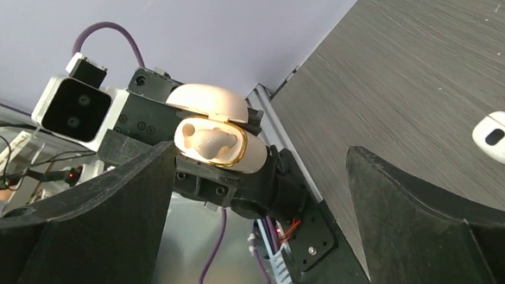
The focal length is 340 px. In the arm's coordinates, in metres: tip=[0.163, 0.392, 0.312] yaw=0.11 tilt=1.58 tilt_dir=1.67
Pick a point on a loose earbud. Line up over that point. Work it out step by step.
Loose earbud: at (211, 142)
Going straight down, the gripper lands at: (495, 279)
Error right in the picture: about -0.021 m
Error up in the picture: about 0.010 m
Picture right, in the arm's axes = (cos(yaw), sin(yaw)) = (cos(0.11), sin(0.11)) = (0.994, 0.110)
Picture up, in the arm's axes = (-sin(yaw), cos(yaw)) = (-0.110, 0.994)
Move = error right * picture right + error up * picture up = -0.021 * (0.994, 0.110) + 0.010 * (-0.110, 0.994) = (-0.022, 0.008) m
Target = tip + move = (0.163, 0.392) + (-0.022, 0.008) = (0.141, 0.400) m
Length of the move = sqrt((-0.022)^2 + 0.008^2) = 0.023 m
Lined up already (within 0.02 m)? 0.023 >= 0.02, so no
